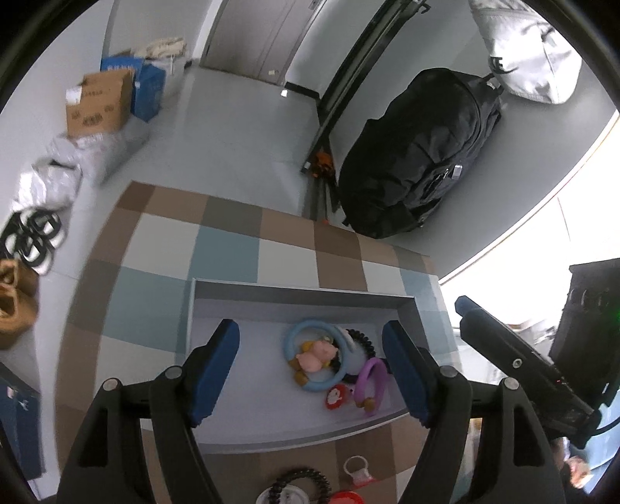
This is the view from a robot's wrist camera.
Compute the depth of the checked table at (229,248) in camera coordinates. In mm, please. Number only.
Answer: 219
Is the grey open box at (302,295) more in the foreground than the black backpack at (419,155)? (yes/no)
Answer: yes
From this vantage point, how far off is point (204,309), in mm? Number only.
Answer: 158
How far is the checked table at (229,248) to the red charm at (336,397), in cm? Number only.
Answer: 16.4
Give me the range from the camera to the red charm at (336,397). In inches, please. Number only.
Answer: 6.6
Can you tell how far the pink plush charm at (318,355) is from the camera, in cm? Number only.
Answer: 17.8
